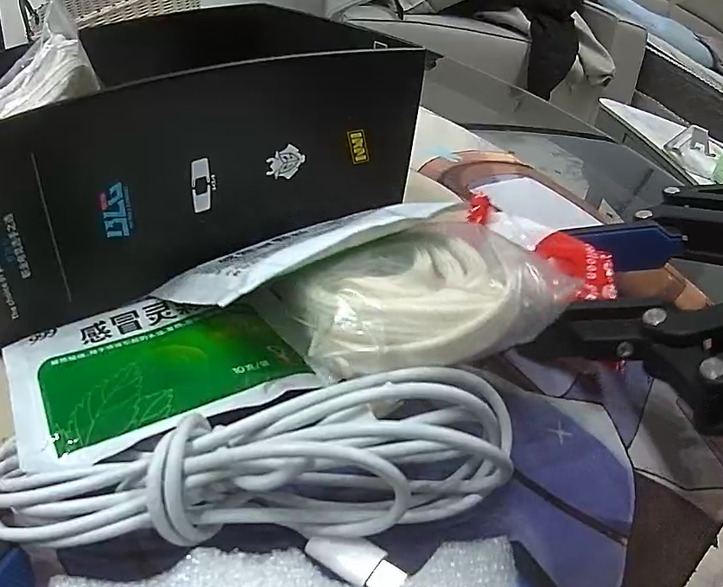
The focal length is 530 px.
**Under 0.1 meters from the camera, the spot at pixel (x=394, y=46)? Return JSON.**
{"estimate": false}

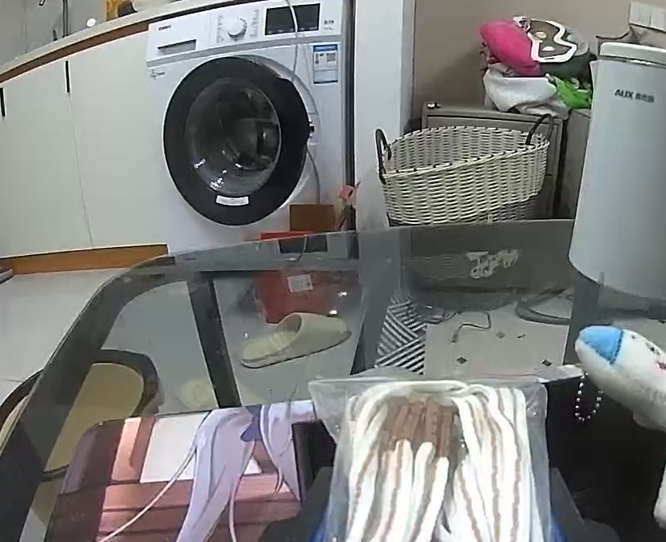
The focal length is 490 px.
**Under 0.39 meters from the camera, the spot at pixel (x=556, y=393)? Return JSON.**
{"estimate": true}

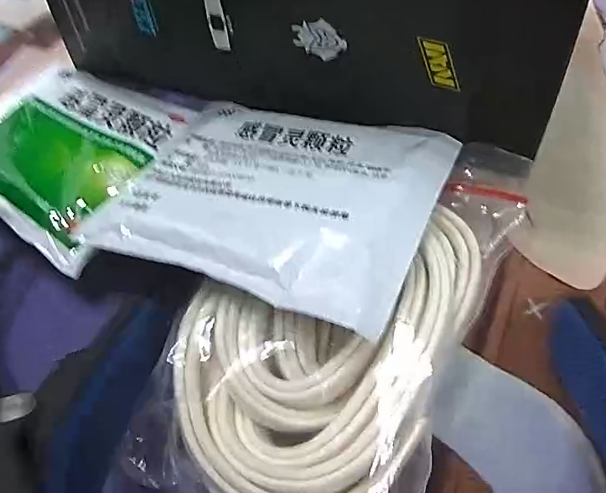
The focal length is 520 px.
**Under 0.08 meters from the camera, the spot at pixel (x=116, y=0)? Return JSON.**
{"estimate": false}

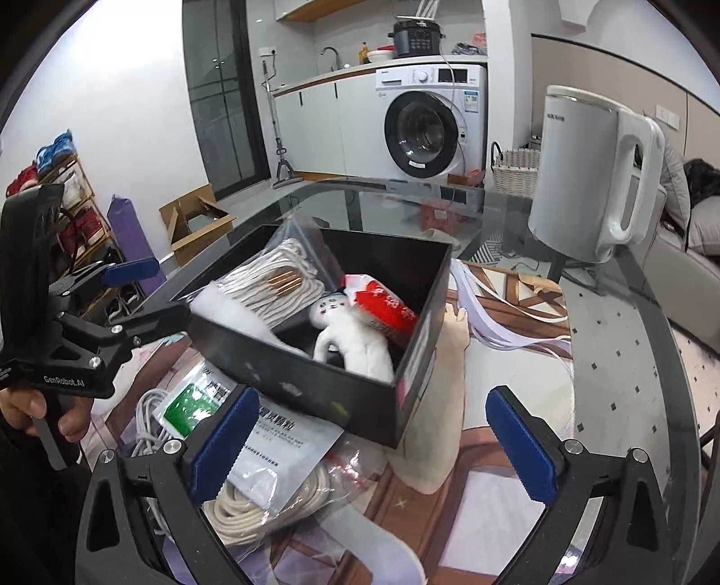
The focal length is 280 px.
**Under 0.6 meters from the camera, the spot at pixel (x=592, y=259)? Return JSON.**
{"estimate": true}

